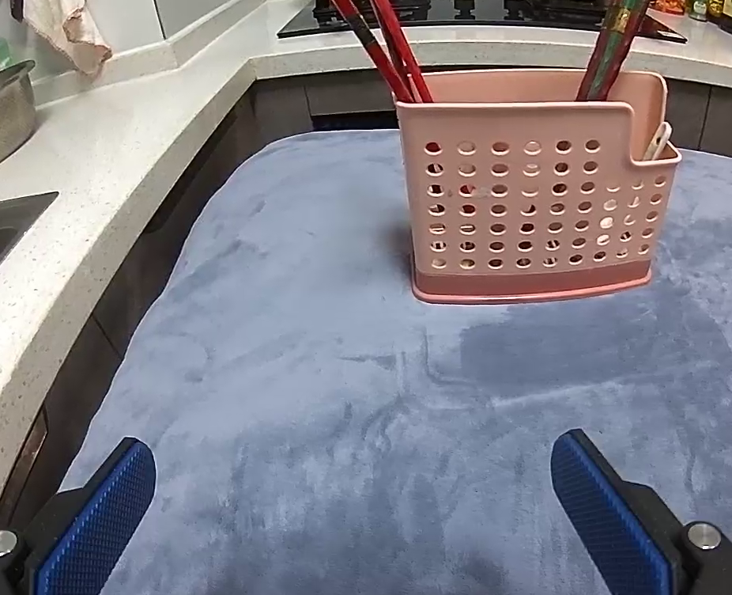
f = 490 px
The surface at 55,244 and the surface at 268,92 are 48.4 cm apart.
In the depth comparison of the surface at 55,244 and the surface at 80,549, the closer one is the surface at 80,549.
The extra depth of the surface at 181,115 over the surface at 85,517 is 46.7 cm.
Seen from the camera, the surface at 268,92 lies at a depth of 73.5 cm.
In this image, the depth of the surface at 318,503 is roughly 23.7 cm.
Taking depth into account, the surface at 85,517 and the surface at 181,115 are 56.5 cm apart.
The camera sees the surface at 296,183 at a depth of 47.6 cm.
